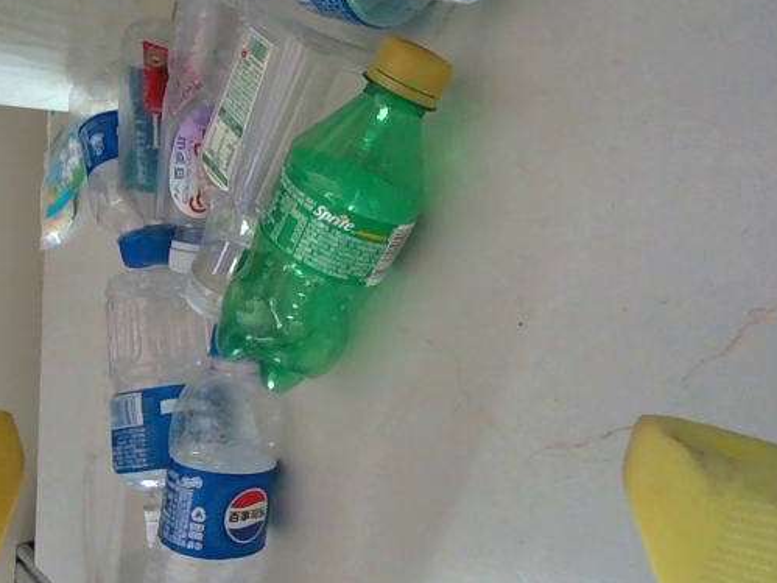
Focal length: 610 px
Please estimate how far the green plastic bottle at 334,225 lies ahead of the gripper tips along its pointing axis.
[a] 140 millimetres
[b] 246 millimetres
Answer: [a] 140 millimetres
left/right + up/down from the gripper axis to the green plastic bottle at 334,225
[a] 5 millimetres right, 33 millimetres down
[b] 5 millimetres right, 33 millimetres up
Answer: [a] 5 millimetres right, 33 millimetres down
